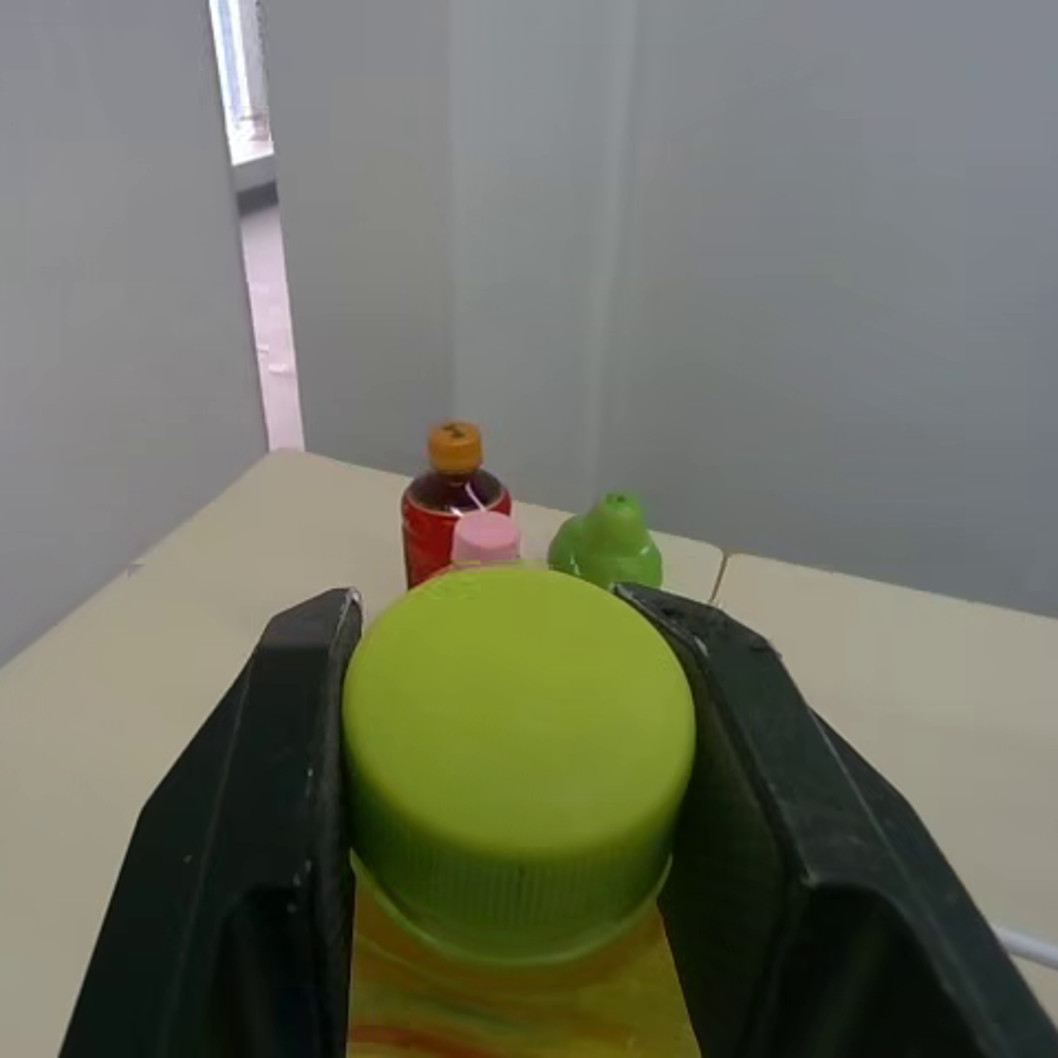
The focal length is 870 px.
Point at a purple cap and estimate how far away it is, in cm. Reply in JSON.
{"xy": [486, 534], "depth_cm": 37.8}
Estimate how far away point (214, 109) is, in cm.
79.9
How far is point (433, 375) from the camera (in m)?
0.852
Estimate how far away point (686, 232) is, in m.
0.770
